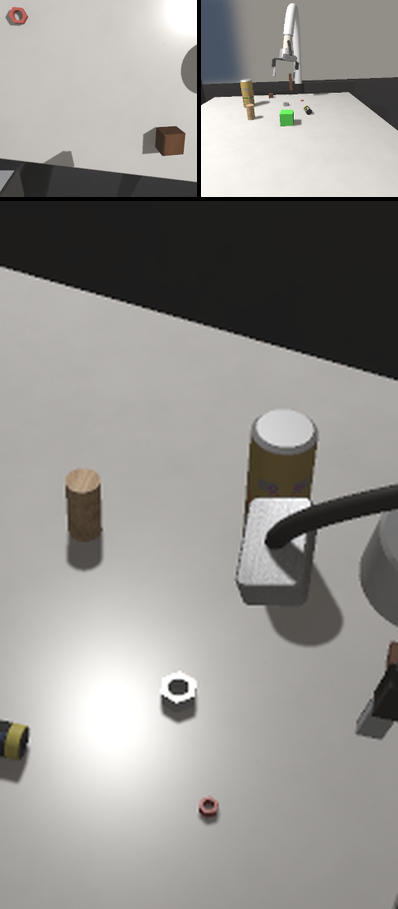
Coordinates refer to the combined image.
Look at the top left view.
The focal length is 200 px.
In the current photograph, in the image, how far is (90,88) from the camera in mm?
213

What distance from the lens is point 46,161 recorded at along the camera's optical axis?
22.8 centimetres

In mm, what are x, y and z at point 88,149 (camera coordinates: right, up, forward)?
(-10, -58, 229)

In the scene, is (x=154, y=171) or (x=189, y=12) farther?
(x=154, y=171)

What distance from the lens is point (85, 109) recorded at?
218 mm

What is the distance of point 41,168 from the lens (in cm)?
56.3

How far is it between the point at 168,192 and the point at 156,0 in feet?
3.812

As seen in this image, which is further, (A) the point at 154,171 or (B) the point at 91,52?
(A) the point at 154,171

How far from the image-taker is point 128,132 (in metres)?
0.229

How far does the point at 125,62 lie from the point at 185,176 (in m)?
0.167

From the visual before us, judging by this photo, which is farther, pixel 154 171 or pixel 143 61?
pixel 154 171

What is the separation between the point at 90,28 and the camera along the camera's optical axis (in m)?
0.200

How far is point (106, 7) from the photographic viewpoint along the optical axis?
197mm

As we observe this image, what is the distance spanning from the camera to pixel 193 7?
20.4 cm

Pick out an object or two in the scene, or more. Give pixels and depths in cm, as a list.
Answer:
- nut [14,11]: 18.7 cm
- cube [169,140]: 20.9 cm

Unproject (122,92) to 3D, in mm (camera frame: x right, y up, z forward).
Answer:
(26, 6, 218)

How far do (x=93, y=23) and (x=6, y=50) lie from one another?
0.283ft

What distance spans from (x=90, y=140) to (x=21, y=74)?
0.099 metres
